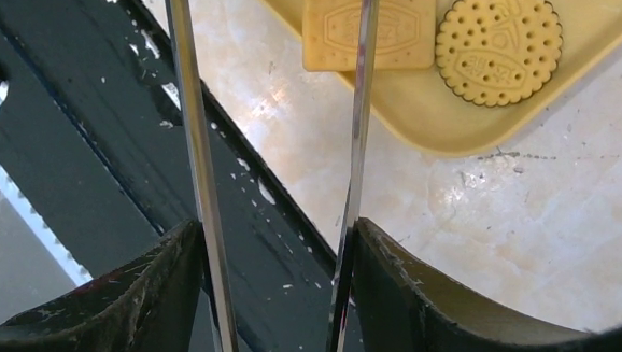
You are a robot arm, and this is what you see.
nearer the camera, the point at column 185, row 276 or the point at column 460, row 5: the point at column 185, row 276
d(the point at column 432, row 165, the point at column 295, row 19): 9.1 cm
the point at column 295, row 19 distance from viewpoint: 20.5 cm
